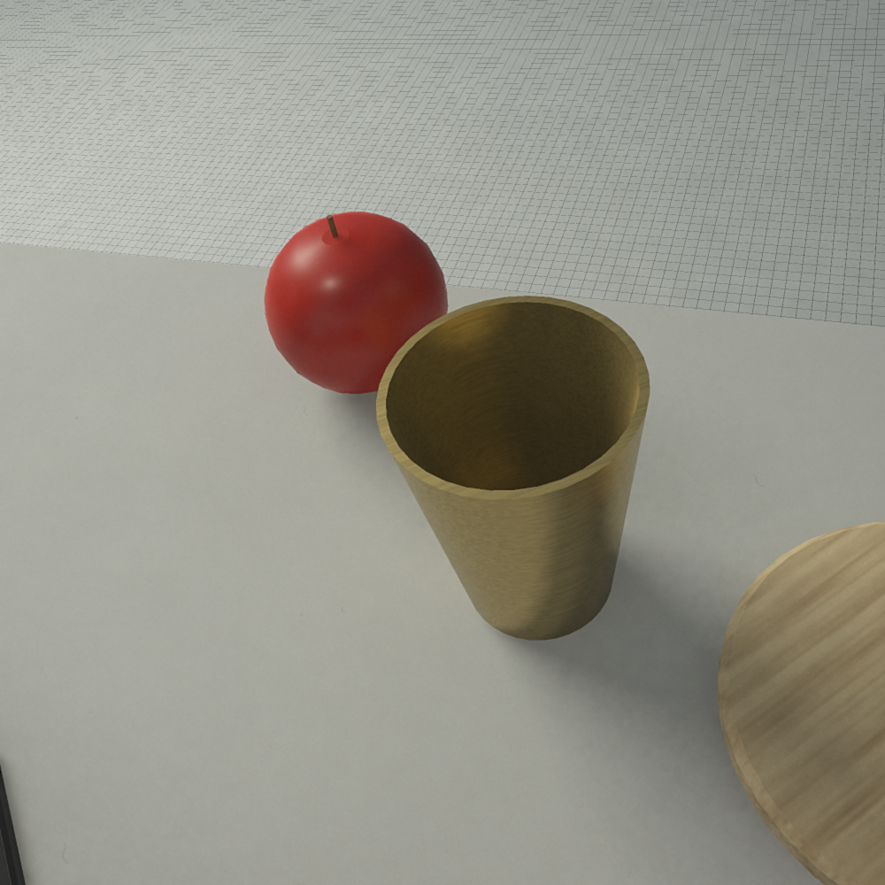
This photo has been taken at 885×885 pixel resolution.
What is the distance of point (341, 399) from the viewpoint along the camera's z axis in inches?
16.51

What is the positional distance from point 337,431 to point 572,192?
1.601 metres

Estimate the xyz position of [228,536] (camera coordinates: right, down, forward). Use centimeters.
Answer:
(-9.2, 4.1, 37.8)

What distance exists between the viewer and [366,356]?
372mm

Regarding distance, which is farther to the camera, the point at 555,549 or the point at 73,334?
the point at 73,334

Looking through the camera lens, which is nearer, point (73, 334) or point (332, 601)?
point (332, 601)

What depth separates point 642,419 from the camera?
0.805ft

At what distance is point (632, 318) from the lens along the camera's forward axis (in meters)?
0.422

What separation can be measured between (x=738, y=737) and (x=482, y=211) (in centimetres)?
172.0

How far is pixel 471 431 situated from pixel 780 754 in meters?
0.145

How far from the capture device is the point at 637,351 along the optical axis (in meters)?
0.262

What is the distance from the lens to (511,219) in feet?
6.099

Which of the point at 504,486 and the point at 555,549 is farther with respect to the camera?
the point at 504,486

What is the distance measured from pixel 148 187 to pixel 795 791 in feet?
7.273

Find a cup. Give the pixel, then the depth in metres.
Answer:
(515, 431), 0.324 metres

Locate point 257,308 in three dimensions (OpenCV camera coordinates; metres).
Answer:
(-0.099, -0.072, 0.473)

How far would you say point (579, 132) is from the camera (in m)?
2.022

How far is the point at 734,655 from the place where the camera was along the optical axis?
0.294 meters
